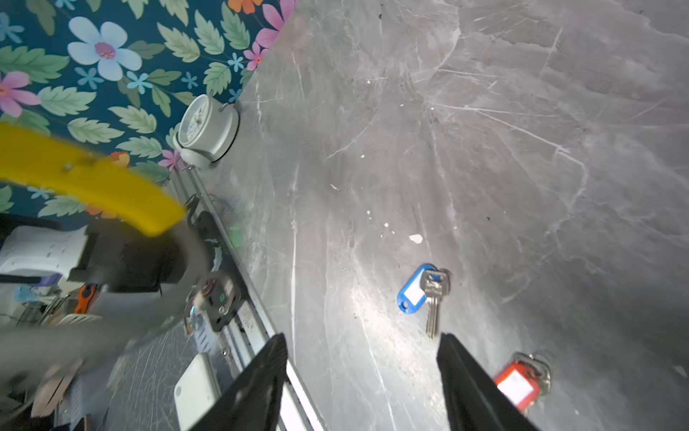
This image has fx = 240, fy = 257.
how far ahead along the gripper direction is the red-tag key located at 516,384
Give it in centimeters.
3.8 cm
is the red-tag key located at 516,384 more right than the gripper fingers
Yes
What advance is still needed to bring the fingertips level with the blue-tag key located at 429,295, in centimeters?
10.1 cm
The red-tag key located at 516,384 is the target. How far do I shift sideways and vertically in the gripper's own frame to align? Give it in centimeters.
Right by 11.1 cm, down by 9.6 cm
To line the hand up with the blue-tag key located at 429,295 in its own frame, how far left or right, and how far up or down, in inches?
Right by 2.5 in, down by 3.0 in
